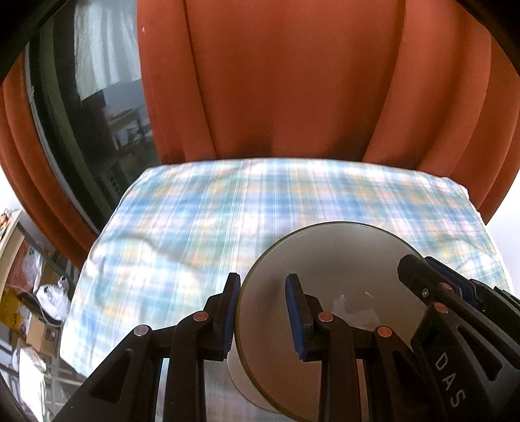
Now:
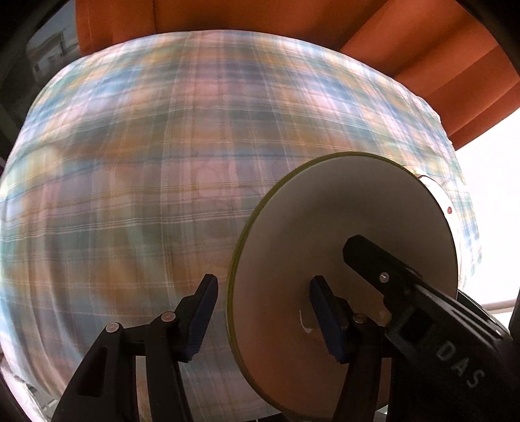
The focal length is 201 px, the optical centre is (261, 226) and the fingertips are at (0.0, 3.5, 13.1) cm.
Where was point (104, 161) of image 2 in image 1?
[184, 266]
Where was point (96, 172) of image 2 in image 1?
[179, 271]
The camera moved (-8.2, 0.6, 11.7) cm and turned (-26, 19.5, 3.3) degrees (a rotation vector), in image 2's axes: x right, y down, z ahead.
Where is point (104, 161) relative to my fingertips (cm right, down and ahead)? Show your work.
In image 1: (184, 266)
Lens distortion: too large to triangulate
Depth: about 14.1 cm
Right of the camera: about -15.2 cm
Down from the camera: about -6.3 cm
From the fingertips = (right, down, depth) - fingertips = (-15.2, -6.3, 14.1) - (0.0, 3.5, 13.1) = (-15.2, -9.8, 1.0) cm
Would closing now pinch that exact spot? no
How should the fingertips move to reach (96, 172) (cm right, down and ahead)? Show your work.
In image 1: (179, 271)
Lens distortion: too large to triangulate
Depth: about 13.6 cm
Right of the camera: about -15.7 cm
Down from the camera: about -5.1 cm
From the fingertips = (right, down, depth) - fingertips = (-15.7, -5.1, 13.6) - (0.0, 3.5, 13.1) = (-15.7, -8.6, 0.5) cm
Would closing now pinch that exact spot? no
